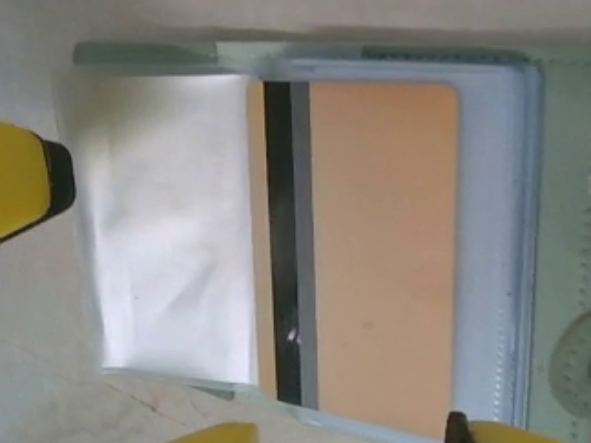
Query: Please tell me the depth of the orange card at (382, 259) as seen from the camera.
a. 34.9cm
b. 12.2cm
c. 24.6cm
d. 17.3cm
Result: d.
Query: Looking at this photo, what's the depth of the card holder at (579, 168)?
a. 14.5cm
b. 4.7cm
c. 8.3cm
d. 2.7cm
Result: a.
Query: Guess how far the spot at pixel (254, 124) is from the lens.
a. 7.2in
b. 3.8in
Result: a.
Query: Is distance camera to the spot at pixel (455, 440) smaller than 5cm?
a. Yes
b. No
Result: b.
